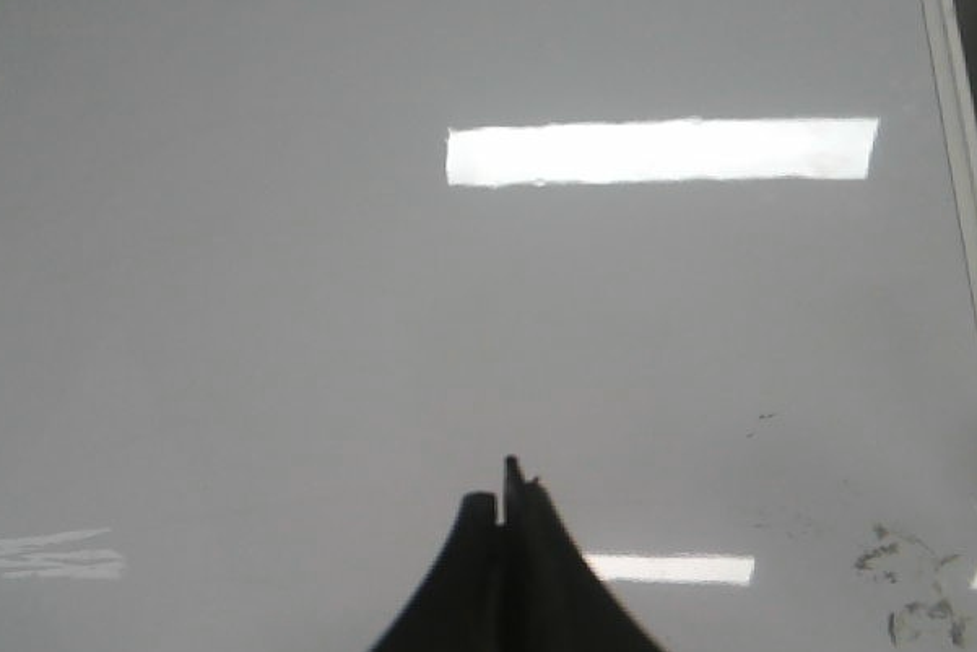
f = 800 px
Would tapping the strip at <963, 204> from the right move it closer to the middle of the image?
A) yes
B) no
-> A)
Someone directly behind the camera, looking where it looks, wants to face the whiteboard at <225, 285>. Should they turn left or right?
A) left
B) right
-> A)
